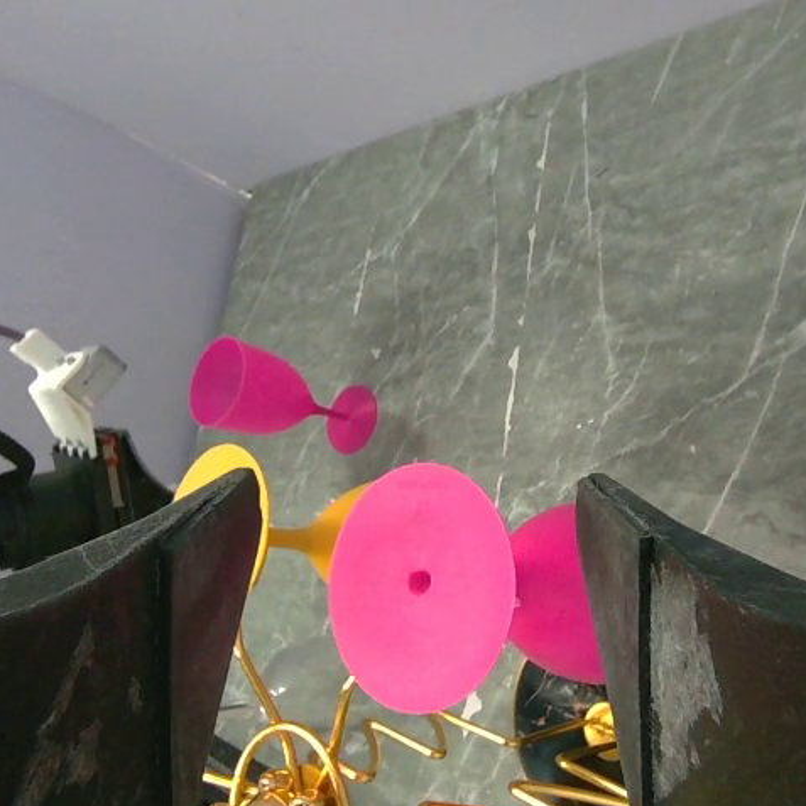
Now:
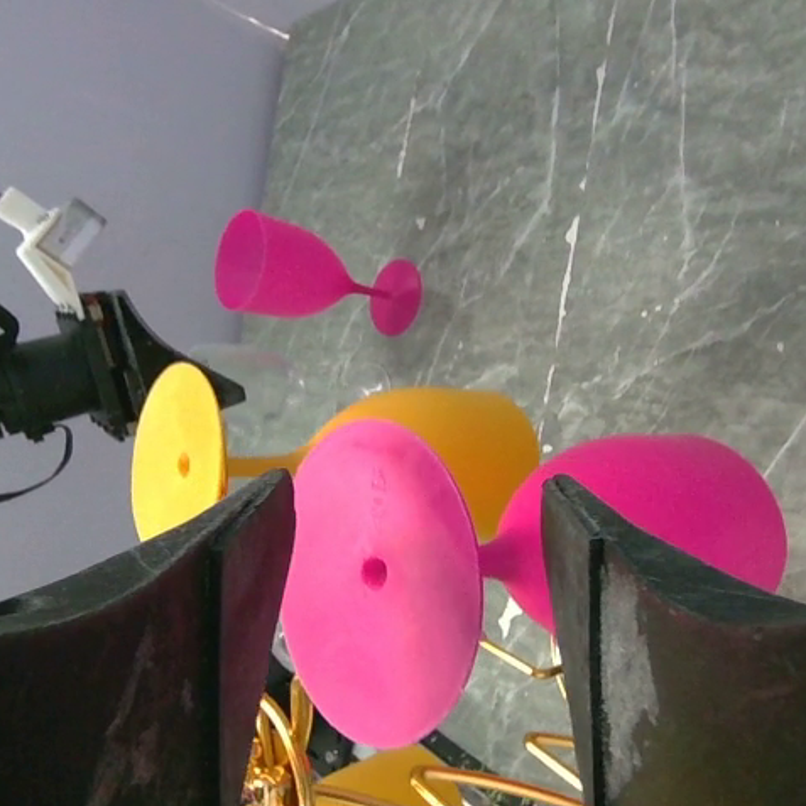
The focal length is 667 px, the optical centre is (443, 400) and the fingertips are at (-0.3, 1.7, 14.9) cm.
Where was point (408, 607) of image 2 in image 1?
[449, 604]
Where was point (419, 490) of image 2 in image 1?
[461, 515]
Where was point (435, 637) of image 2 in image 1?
[473, 625]
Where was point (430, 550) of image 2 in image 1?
[469, 560]
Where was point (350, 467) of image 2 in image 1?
[395, 503]
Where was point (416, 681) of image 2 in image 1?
[457, 658]
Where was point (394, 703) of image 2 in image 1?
[437, 675]
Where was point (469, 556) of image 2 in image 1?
[506, 562]
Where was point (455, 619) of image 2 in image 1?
[491, 610]
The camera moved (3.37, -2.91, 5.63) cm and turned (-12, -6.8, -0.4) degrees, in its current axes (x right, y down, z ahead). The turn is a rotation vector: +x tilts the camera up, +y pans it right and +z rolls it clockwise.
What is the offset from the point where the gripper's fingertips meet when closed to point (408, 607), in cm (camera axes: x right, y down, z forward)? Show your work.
Match in image 1: (449, 604)
Lens distortion: small
Without the rotation = (449, 604) rotated by (12, 6.8, 0.4) degrees = (526, 460)
Parallax in y = 460 - 607 = -147 px
Pixels from centre = 460 - 400 = 60 px
Depth = (focal length * move down - pixels from centre * move ahead) / parallax = (667 * (-2.91) - 60 * 5.63) / (-147) = (-1940.97 - 337.8) / (-147) = -2278.77 / (-147) = 15.5 cm
Right of the camera = (x - centre x) * depth / focal length = (408 - 443) * 15.5 / 667 = -0.8 cm
Down from the camera = (y - centre y) * depth / focal length = (607 - 400) * 15.5 / 667 = 4.8 cm
From the fingertips = (right, down, depth) - fingertips = (-0.8, 4.8, 15.5) - (-0.3, 1.7, 14.9) = (-0.5, 3.1, 0.6) cm
If I closed now, would that point be between the fingertips? no
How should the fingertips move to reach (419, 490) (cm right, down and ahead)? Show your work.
Match in image 1: (461, 515)
Lens distortion: small
Without the rotation = (461, 515) rotated by (12, 6.8, 0.4) degrees = (540, 375)
Parallax in x = 540 - 419 = 121 px
Pixels from centre = 540 - 443 = 97 px
Depth = (focal length * move right - pixels from centre * move ahead) / parallax = (667 * 3.37 - 97 * 5.63) / 121 = (2247.79 - 546.11) / 121 = 1701.68 / 121 = 14.1 cm
Right of the camera = (x - centre x) * depth / focal length = (419 - 443) * 14.1 / 667 = -0.5 cm
Down from the camera = (y - centre y) * depth / focal length = (490 - 400) * 14.1 / 667 = 1.9 cm
From the fingertips = (right, down, depth) - fingertips = (-0.5, 1.9, 14.1) - (-0.3, 1.7, 14.9) = (-0.2, 0.2, -0.8) cm
If I closed now, would that point be between the fingertips? yes
